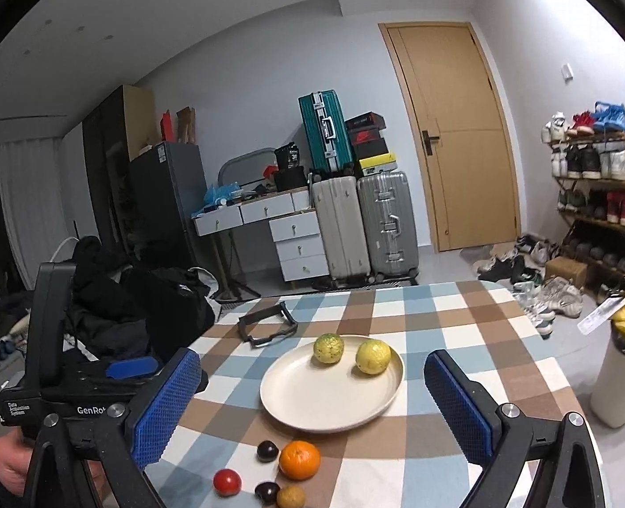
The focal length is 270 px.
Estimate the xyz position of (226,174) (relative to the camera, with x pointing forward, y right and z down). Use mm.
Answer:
(2586, -863, -815)

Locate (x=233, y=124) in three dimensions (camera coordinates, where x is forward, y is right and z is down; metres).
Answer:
(2.512, -0.811, -1.361)

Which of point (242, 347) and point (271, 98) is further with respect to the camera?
point (271, 98)

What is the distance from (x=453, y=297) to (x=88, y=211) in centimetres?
356.7

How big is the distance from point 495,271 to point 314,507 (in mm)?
1839

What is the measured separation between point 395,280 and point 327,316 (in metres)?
1.499

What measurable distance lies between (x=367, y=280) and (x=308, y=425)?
5.991ft

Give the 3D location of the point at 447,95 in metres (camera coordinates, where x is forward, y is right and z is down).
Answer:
(2.077, 1.292, -1.573)

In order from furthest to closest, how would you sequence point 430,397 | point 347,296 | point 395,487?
1. point 347,296
2. point 430,397
3. point 395,487

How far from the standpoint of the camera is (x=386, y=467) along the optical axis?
20.7 centimetres

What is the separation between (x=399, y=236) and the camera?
1925mm

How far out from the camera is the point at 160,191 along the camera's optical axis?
2.191 meters

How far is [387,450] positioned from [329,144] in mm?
2004

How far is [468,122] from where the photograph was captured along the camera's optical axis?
209.6 cm

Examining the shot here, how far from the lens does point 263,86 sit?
2372 millimetres

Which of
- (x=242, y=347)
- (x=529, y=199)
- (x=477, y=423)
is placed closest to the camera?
(x=477, y=423)

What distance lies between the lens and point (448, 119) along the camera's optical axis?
2133mm

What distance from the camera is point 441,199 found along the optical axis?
231.9 cm

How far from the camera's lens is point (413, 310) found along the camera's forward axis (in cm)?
53.2

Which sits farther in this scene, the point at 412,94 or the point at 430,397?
the point at 412,94

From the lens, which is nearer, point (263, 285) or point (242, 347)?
point (242, 347)

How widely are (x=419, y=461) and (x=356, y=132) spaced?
215.5 cm

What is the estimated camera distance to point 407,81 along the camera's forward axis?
83.45 inches
